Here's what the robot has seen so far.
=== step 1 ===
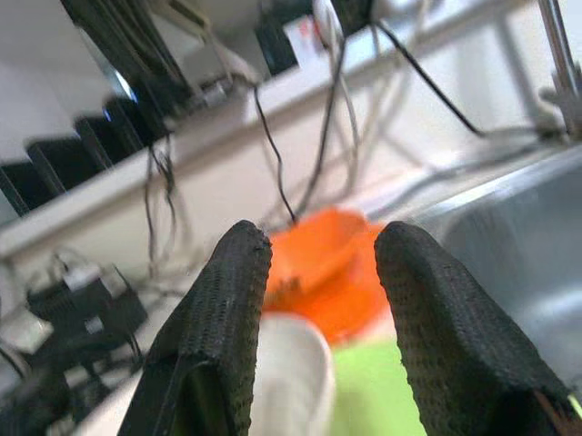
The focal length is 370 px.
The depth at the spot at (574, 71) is 43.1 cm.
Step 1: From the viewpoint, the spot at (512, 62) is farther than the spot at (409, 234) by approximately 40.4 cm.
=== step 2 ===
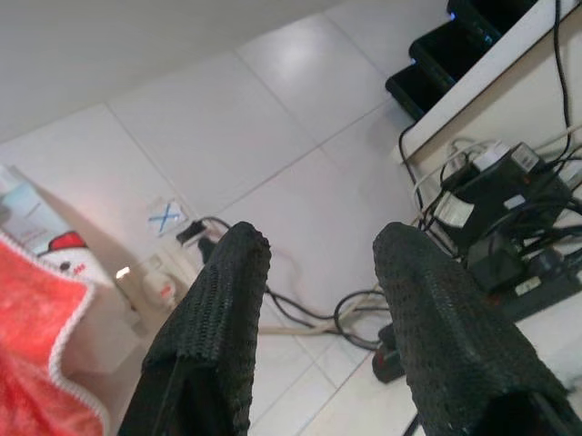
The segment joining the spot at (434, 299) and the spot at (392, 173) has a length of 76.8 cm.
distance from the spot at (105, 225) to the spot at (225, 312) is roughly 58.0 cm
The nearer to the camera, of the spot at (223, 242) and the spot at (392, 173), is the spot at (223, 242).
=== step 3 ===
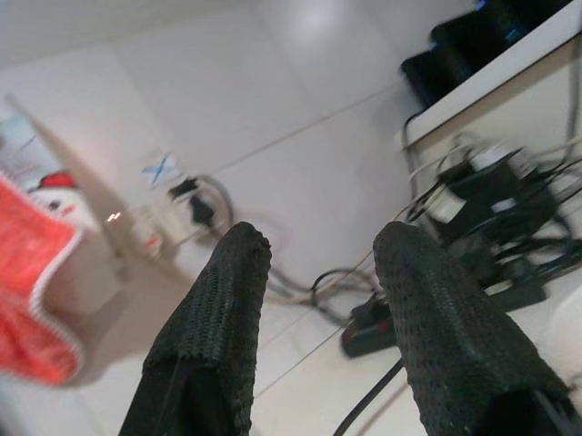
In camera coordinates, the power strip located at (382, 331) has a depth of 47.9 cm.
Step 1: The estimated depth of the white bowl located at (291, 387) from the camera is 21.6 cm.
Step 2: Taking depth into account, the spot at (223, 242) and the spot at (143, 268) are 51.5 cm apart.
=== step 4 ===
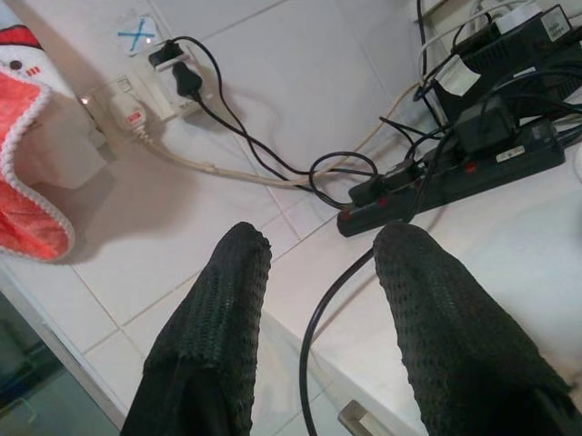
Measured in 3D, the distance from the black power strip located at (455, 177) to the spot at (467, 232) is 8.5 cm.
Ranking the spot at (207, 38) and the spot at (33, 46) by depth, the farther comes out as the spot at (207, 38).
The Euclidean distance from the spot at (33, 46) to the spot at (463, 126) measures 48.1 cm.
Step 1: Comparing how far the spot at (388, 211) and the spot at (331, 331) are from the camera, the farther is the spot at (388, 211).
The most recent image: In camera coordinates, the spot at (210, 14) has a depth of 56.8 cm.
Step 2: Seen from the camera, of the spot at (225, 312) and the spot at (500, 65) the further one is the spot at (500, 65).
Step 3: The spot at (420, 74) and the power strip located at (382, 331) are 55.5 cm apart.
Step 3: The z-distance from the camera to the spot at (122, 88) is 63.0 cm.
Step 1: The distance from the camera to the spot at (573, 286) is 44.2 cm.
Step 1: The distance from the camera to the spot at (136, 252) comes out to 62.3 cm.
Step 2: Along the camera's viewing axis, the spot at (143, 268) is 55.7 cm out.
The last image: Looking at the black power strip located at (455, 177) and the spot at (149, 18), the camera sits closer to the black power strip located at (455, 177).
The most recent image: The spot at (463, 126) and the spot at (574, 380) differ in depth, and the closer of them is the spot at (574, 380).
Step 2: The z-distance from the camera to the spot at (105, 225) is 57.4 cm.
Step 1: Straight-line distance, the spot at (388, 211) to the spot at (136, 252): 42.3 cm.
